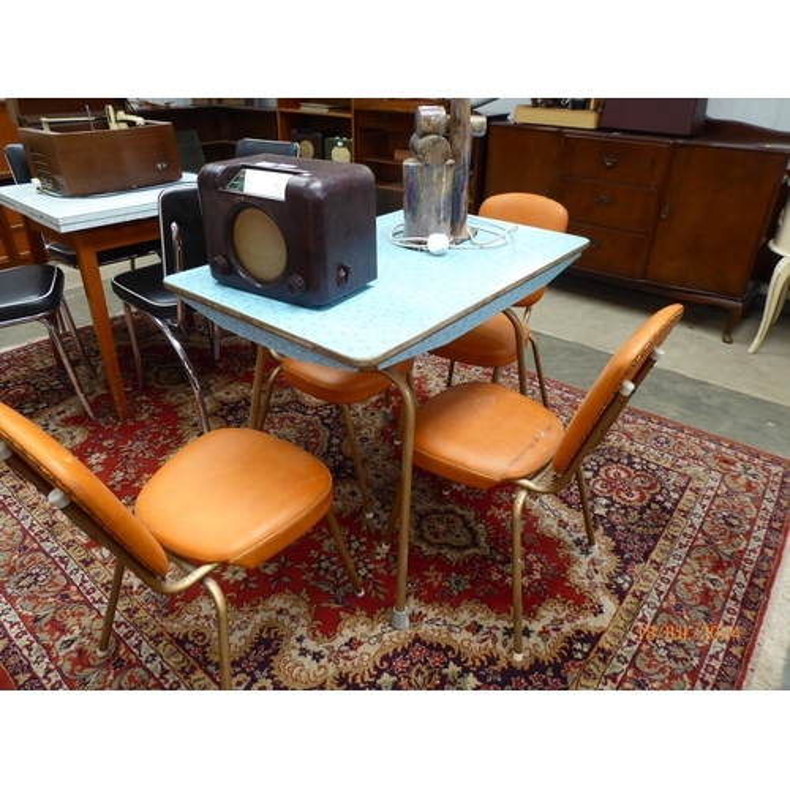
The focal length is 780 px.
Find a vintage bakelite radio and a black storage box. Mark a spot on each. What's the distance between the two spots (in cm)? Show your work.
Vintage bakelite radio: at (289, 226), depth ≈ 140.7 cm
Black storage box: at (654, 116), depth ≈ 279.1 cm
Offset across the image ≈ 131.8 cm
Depth offset = 279.1 − 140.7 = 138.4 cm
Distance = √(offset across the image² + depth offset²) = √(131.8² + 138.4²) = 191.1 cm
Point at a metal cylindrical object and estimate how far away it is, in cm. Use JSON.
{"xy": [427, 199], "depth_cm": 176.1}
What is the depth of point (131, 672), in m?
1.595
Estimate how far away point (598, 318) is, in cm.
311.1
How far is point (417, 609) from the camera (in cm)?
172.5
